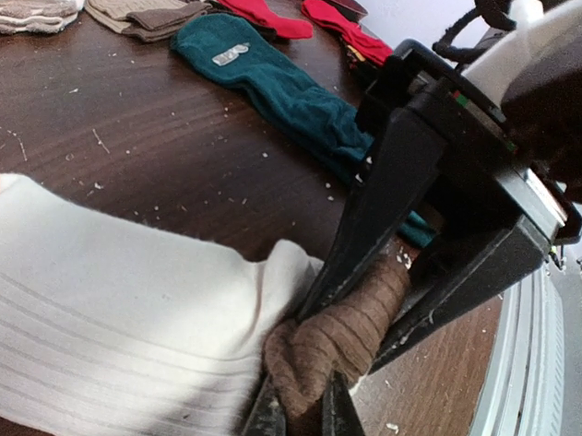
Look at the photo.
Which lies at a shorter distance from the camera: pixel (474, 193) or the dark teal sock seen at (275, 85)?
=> Closer: pixel (474, 193)
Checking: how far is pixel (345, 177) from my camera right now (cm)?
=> That's 19.0 cm.
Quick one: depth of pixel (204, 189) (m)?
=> Roughly 0.139 m.
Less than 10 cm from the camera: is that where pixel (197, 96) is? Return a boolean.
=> False
